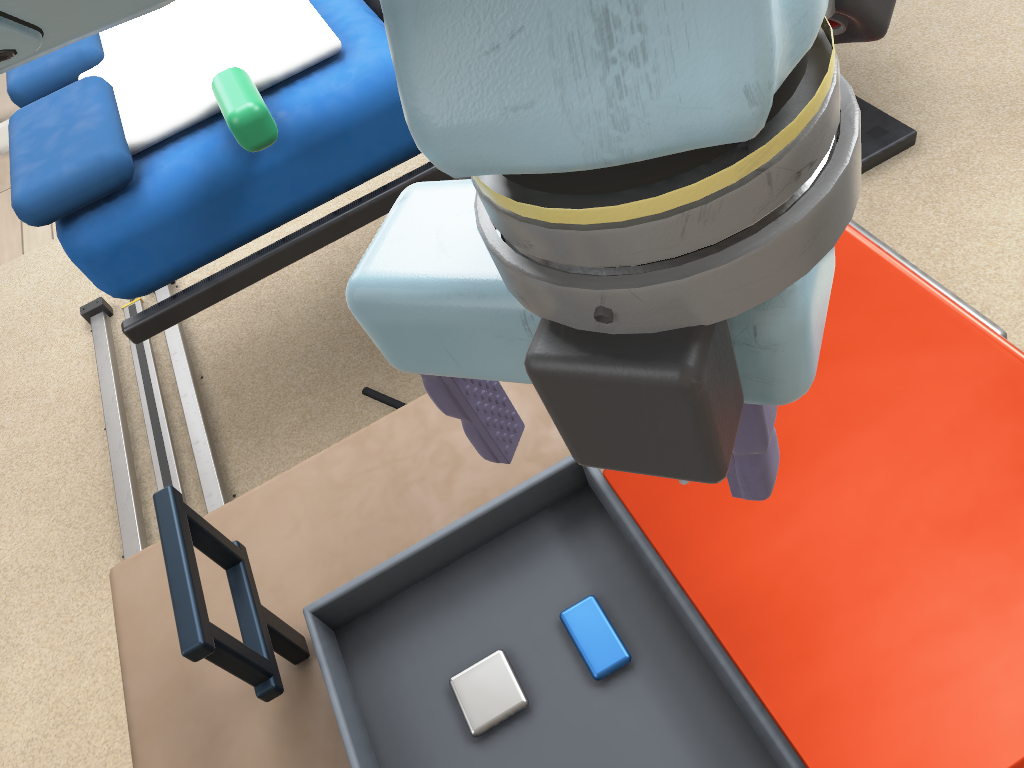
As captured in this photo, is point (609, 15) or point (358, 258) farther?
point (358, 258)

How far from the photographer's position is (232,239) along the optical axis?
1240mm

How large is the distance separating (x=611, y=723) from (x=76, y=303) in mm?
2351

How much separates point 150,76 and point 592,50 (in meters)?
1.415

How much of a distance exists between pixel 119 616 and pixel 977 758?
63.9 centimetres

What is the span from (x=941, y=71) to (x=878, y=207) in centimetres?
53.3

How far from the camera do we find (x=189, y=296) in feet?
4.116

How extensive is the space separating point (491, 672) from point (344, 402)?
1.360 meters

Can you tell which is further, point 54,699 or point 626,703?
point 54,699

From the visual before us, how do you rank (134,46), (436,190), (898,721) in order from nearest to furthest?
(436,190) < (898,721) < (134,46)

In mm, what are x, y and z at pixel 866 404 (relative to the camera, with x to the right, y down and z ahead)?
(196, 11, 428)

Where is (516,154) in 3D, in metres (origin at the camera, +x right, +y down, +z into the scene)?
(0.001, -0.033, 0.110)

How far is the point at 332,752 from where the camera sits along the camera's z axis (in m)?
0.555

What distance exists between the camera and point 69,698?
5.058 feet

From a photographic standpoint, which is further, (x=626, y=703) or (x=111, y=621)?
(x=111, y=621)

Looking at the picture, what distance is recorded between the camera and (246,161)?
116.9cm

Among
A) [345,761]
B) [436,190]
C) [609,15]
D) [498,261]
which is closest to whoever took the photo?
[609,15]

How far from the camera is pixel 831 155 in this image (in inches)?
4.98

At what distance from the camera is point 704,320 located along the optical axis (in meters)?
0.126

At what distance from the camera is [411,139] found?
1.257 m

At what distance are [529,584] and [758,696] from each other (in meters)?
0.185

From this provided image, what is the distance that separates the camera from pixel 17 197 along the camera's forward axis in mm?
1095

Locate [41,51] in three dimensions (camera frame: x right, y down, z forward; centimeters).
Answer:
(-6.6, -4.7, 10.9)
